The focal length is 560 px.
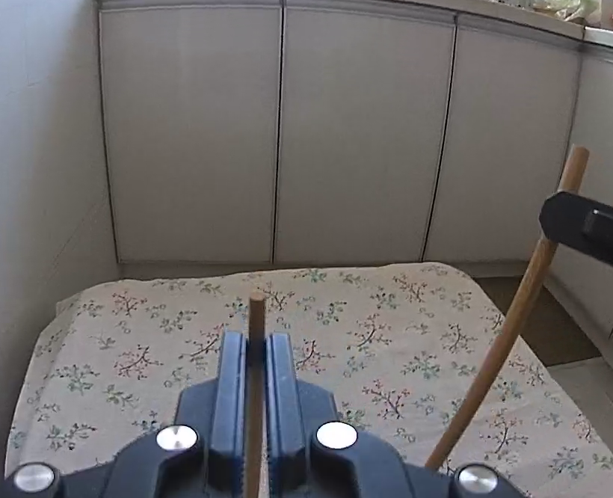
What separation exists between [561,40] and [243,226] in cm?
94.8

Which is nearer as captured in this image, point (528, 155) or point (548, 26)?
point (548, 26)

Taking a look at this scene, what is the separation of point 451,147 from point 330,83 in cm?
34.0

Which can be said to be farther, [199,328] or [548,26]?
[548,26]

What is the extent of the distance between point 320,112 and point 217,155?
9.74 inches

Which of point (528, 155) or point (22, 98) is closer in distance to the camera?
point (22, 98)

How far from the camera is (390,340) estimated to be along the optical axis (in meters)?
0.56

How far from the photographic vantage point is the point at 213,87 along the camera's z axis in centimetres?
92.0

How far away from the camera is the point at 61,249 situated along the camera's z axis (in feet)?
2.39

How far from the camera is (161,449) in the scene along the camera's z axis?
0.07 meters

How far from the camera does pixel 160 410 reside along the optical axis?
1.413ft

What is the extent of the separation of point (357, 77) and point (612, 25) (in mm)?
1023

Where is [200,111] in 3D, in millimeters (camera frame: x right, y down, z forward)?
(-224, -295, 941)

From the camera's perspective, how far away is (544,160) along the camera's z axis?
110.9cm

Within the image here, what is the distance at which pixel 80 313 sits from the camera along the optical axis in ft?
1.76

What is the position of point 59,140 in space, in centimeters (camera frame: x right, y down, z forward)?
(-42.0, -18.5, 69.3)

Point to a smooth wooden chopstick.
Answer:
(251, 419)

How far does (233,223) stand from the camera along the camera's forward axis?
3.534 ft
